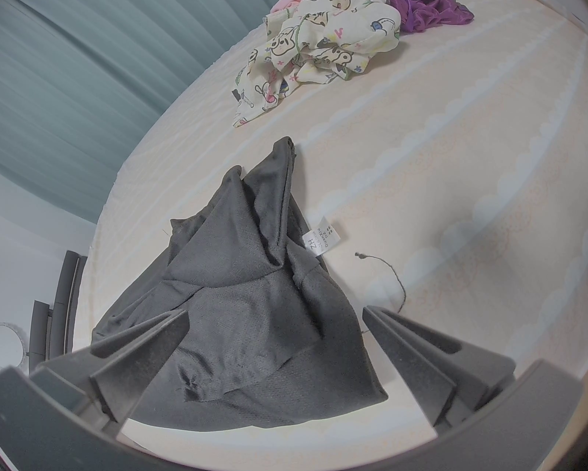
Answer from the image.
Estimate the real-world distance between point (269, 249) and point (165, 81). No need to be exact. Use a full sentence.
Measured in 3D, the distance from point (269, 249) to point (165, 81) is 165 cm.
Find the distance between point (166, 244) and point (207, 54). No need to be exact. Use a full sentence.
Taking depth into account, point (166, 244) and point (207, 54) are 150 cm apart.
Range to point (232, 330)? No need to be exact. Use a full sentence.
The camera sees point (232, 330) at a depth of 14 cm.
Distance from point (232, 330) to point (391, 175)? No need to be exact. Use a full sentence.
The real-world distance between point (391, 175) and point (232, 330) is approximately 17 cm.
